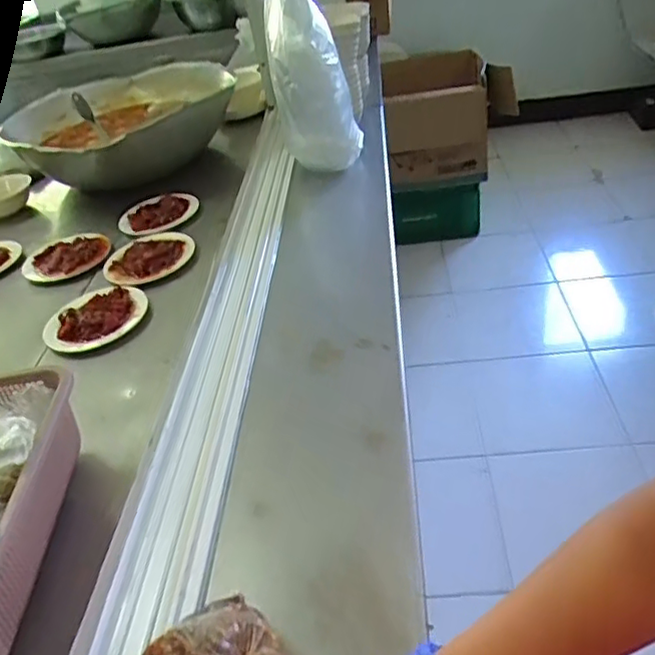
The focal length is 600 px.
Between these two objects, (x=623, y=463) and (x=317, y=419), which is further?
(x=623, y=463)

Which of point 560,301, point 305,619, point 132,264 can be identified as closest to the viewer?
point 305,619

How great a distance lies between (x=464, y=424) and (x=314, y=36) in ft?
3.87

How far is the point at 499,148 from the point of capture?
9.069 ft

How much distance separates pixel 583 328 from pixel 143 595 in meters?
2.26

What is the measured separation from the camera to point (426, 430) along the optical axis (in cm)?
176.9

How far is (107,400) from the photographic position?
0.74 m

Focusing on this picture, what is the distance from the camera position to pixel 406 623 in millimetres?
472

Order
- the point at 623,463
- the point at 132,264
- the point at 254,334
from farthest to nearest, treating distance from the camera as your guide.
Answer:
1. the point at 623,463
2. the point at 132,264
3. the point at 254,334

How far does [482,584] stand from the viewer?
1.74 meters

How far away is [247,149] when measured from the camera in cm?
140.3

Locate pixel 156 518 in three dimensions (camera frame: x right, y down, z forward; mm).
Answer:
(-159, 178, 566)

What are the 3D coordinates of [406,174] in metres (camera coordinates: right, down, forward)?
(0.307, -0.597, 2.331)

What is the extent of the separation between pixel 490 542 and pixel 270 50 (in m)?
1.44

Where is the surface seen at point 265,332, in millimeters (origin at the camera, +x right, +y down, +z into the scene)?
(-76, 5, 746)

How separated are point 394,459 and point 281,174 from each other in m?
0.72

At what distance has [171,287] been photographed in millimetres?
906

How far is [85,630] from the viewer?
1.649 ft

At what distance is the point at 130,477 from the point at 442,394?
1.31 meters

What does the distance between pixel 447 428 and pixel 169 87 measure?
1177mm

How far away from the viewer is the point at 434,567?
175.9cm

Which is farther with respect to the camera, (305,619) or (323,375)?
(323,375)
